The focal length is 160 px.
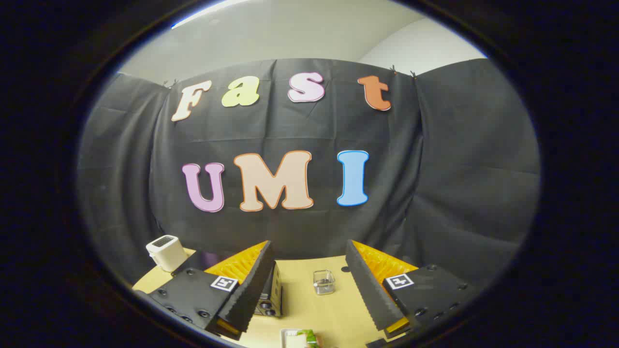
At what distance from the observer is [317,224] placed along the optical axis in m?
0.78

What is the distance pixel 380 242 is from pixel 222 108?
1.28m

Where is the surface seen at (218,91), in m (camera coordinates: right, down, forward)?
(-0.549, -0.590, 0.649)

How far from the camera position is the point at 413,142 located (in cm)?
78.2

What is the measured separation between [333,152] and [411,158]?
1.601 ft

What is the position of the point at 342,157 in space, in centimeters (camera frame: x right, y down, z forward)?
(14.0, -12.9, 75.4)

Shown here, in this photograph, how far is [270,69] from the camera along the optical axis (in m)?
0.66

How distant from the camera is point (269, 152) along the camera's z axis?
71.0 centimetres

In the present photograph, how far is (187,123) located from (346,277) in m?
1.27

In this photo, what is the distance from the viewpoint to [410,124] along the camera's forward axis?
2.439 ft

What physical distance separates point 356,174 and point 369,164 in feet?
0.32

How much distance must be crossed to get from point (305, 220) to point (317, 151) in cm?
39.7

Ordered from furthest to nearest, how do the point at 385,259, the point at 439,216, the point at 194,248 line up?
the point at 194,248 → the point at 439,216 → the point at 385,259

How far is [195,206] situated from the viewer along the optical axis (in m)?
0.71

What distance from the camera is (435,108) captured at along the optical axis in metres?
0.59

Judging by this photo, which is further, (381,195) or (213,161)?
(381,195)

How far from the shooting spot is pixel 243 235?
0.75 meters

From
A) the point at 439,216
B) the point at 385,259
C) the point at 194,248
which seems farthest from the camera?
the point at 194,248

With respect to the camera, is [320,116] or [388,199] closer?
[320,116]

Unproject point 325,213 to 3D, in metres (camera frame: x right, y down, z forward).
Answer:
(0.060, 0.190, 0.780)

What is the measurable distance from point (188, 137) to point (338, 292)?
117.0 cm

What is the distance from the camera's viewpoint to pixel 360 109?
739 millimetres
